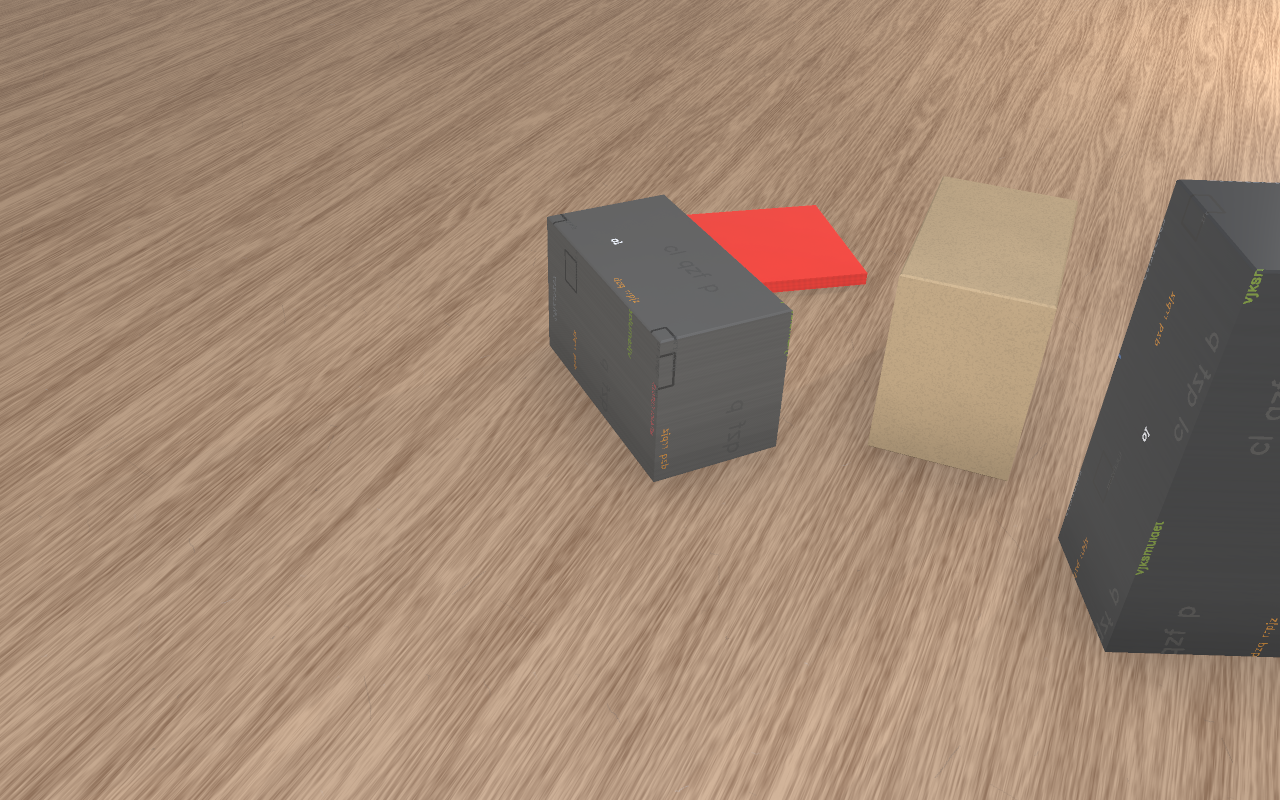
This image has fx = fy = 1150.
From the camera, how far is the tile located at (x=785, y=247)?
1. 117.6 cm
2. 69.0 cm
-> 2
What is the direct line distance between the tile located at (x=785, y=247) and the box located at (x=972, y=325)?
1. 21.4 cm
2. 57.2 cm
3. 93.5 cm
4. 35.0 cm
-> 1
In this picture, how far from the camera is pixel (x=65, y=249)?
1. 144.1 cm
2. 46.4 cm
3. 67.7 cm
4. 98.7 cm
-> 3
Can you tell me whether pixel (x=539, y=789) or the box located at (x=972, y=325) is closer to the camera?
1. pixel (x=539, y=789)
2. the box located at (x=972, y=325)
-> 1
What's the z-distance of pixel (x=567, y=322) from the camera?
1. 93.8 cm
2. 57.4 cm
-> 2
